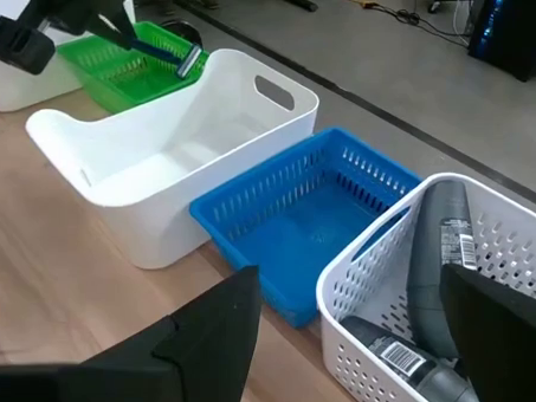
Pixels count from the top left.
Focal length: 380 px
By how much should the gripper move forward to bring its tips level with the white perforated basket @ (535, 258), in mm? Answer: 130 mm more.
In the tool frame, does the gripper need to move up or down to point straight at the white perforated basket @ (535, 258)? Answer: It's down.
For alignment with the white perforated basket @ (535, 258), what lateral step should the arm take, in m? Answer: It comes to 0.130 m right.
